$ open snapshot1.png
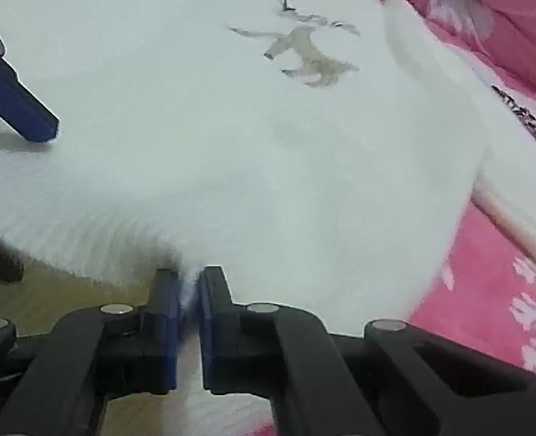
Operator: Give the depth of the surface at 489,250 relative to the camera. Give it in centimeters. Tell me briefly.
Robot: Estimated at 35 centimeters.
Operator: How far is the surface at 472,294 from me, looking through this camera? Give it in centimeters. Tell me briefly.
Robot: About 31 centimeters.
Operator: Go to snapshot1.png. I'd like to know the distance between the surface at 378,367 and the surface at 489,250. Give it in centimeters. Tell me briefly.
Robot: 29 centimeters or so.
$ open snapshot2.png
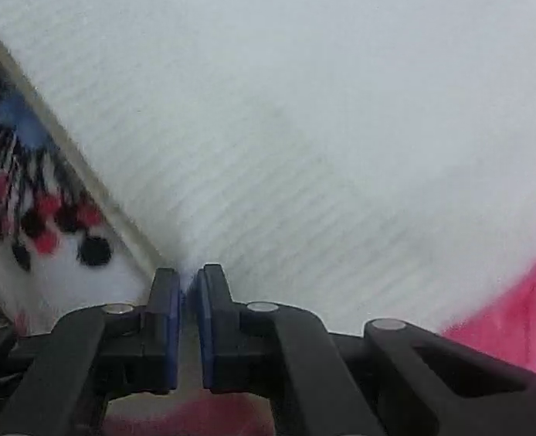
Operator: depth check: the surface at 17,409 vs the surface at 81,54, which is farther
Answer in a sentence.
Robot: That's the surface at 81,54.
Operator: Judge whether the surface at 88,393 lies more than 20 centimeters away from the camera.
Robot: No
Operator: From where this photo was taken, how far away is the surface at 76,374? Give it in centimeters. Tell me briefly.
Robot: Around 7 centimeters.
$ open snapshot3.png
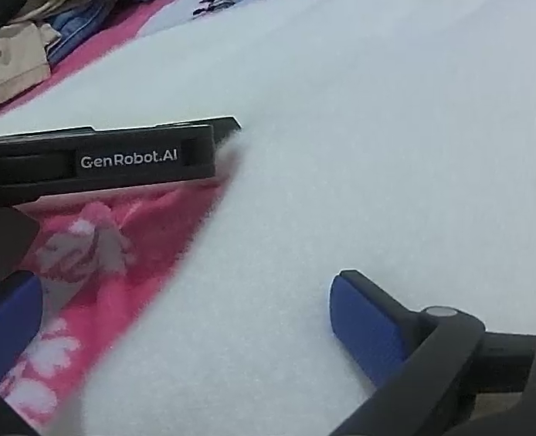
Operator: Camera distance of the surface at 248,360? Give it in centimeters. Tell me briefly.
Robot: Approximately 15 centimeters.
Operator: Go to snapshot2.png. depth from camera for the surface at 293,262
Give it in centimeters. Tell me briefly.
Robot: Roughly 14 centimeters from the viewpoint.
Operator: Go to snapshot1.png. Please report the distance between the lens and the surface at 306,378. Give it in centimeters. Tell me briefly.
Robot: Approximately 8 centimeters.
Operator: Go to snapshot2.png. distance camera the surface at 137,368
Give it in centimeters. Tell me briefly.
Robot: Roughly 9 centimeters.
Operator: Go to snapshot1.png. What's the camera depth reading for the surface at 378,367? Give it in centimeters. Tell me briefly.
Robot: About 9 centimeters.
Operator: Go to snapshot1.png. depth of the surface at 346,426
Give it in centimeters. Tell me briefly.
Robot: Roughly 7 centimeters.
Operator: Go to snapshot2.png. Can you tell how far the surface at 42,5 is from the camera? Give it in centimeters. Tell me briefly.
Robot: 16 centimeters or so.
